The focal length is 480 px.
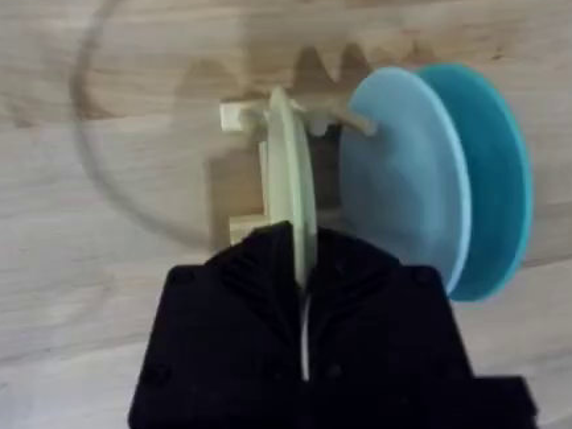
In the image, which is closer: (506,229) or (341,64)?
(506,229)

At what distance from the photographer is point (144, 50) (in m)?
0.253

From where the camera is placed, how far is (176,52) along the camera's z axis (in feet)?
0.838

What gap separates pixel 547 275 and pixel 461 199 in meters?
0.211

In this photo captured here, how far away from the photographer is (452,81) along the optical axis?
0.207 meters

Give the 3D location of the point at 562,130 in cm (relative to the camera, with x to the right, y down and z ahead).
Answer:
(18.2, -5.6, 31.1)

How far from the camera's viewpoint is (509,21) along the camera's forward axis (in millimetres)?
283

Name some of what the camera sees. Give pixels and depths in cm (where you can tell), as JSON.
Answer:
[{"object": "pale blue plate", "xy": [407, 182], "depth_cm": 21.9}, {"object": "cream-yellow plate", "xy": [292, 182]}, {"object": "teal plate", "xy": [493, 170], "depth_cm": 19.5}, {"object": "small wooden dish rack", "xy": [251, 115], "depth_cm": 25.6}]

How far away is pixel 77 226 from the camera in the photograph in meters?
0.274

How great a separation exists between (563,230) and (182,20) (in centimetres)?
28.6

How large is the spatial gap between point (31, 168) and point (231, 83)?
0.116 metres

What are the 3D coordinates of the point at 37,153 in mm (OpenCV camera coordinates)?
(-131, -32, 259)

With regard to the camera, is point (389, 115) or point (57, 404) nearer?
point (389, 115)

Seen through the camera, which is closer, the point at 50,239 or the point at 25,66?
the point at 25,66

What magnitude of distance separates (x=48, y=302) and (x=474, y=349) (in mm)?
288

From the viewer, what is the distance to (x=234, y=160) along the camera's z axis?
0.278 metres

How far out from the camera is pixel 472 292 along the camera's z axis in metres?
0.215

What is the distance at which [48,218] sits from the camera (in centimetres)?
27.0
